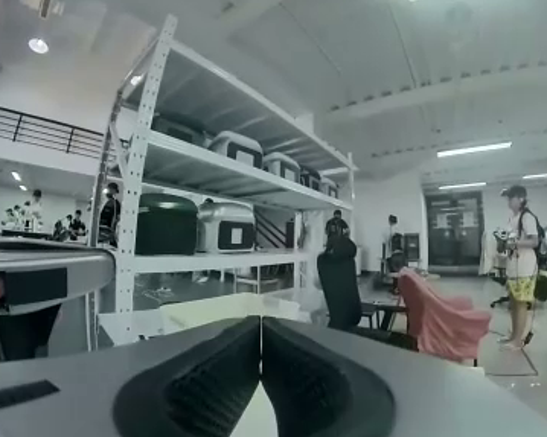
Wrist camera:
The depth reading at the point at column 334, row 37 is 1.67 meters.
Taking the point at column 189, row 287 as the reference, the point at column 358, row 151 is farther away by 0.63 meters.
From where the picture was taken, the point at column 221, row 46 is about 1.77 meters away.
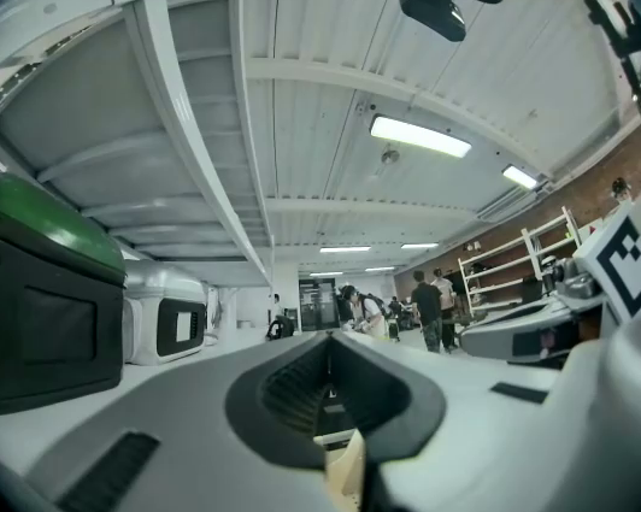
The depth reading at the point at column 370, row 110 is 1.40 meters.
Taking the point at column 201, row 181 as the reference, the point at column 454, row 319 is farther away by 2.41 meters.
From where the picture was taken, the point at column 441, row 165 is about 2.12 meters away.
